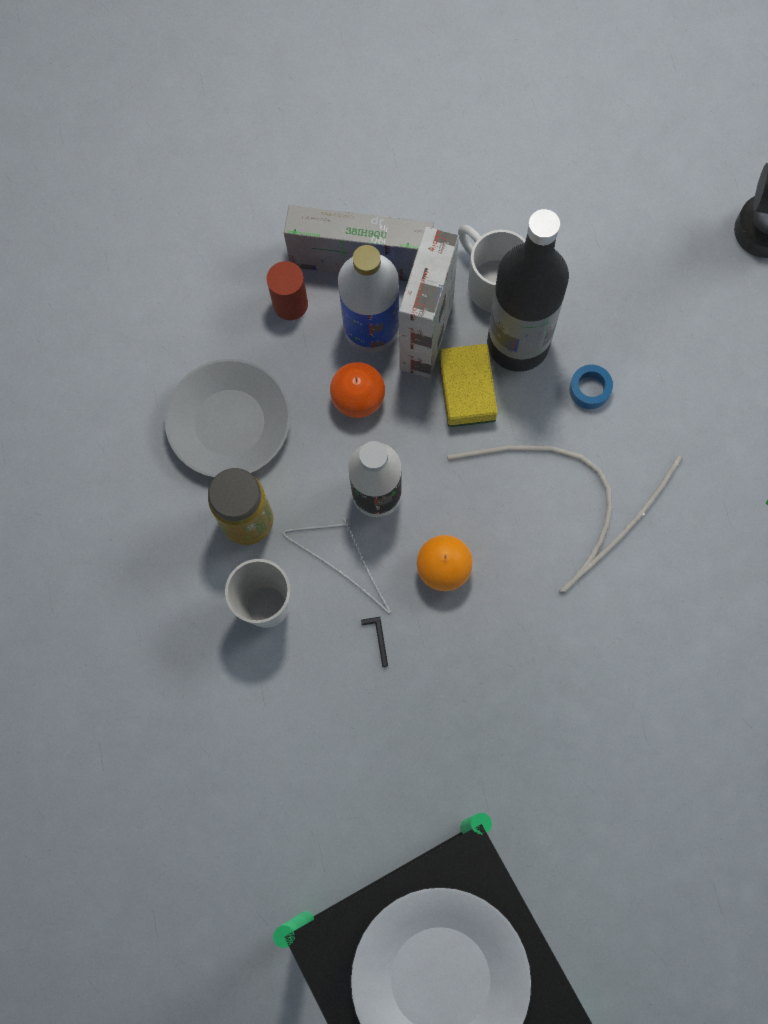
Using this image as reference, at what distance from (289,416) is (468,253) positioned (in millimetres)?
299

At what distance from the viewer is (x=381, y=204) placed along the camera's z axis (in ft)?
5.156

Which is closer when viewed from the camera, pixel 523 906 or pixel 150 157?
pixel 523 906

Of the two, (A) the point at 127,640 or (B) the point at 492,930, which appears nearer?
(B) the point at 492,930

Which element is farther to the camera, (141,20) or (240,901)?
(141,20)

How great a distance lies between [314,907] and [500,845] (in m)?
0.212

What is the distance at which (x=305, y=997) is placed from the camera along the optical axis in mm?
1335

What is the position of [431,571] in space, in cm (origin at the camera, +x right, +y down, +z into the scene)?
(5.3, 6.6, 139.7)

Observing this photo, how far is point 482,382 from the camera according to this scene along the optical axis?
147.5 centimetres

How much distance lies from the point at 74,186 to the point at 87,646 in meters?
0.586

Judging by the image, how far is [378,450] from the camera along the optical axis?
1330 mm

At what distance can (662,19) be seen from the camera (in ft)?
5.355

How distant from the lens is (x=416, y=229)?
1.463m

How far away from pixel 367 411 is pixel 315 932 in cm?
60.1

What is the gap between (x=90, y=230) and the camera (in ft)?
5.151

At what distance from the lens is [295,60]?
1.627 m

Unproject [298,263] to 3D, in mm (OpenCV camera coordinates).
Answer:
(-105, -304, 1538)
